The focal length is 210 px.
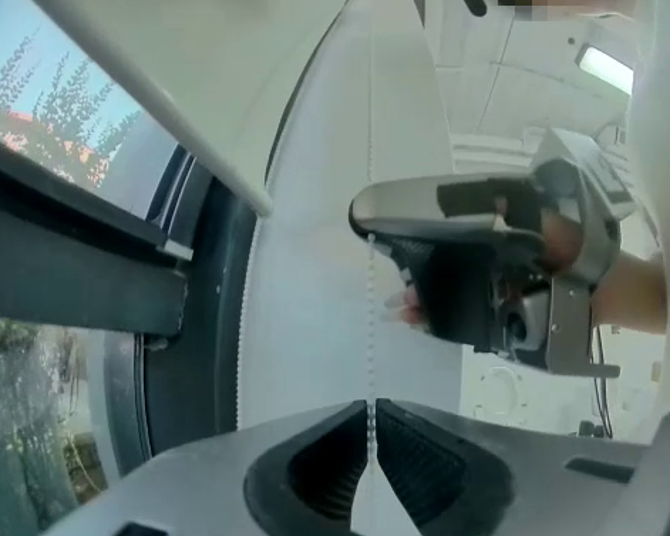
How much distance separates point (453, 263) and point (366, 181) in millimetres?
154

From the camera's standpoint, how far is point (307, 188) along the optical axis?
0.254 m

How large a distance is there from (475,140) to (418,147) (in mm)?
1716

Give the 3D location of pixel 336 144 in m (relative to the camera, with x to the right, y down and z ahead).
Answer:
(-0.002, -0.159, 0.264)

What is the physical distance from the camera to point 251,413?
0.643 feet

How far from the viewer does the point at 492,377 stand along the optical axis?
1.112 meters

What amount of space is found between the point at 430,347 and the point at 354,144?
0.249m

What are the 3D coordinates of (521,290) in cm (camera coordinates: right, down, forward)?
(9.8, 0.9, 8.8)

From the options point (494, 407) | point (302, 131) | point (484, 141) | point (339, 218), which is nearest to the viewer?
point (339, 218)

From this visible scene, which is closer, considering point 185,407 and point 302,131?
point 185,407

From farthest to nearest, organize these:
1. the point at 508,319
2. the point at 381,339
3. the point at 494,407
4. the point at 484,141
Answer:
1. the point at 484,141
2. the point at 494,407
3. the point at 381,339
4. the point at 508,319

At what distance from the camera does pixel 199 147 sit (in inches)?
5.81

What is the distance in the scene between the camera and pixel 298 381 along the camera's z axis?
0.196m

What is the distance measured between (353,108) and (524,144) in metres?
1.850

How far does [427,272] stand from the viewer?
0.124 metres

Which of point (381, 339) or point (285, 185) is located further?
point (285, 185)

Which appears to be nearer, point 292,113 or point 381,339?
point 381,339

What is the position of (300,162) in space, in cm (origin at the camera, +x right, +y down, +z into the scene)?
(-4.6, -13.6, 27.1)

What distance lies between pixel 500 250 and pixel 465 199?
0.111 feet

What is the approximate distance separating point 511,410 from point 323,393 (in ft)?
5.717

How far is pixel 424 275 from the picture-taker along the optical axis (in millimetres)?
125

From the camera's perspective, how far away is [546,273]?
0.078 metres

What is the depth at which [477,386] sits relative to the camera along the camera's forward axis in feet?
3.699
